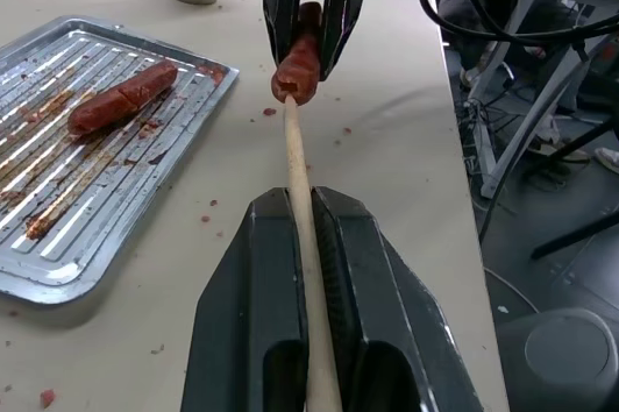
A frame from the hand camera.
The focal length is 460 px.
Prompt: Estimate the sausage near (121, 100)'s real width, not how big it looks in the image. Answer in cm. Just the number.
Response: 1.9

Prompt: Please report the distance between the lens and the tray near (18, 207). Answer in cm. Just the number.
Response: 20.6

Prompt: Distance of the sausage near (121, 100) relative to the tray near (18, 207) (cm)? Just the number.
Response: 8.9

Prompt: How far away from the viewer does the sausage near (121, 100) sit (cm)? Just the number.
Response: 26.8

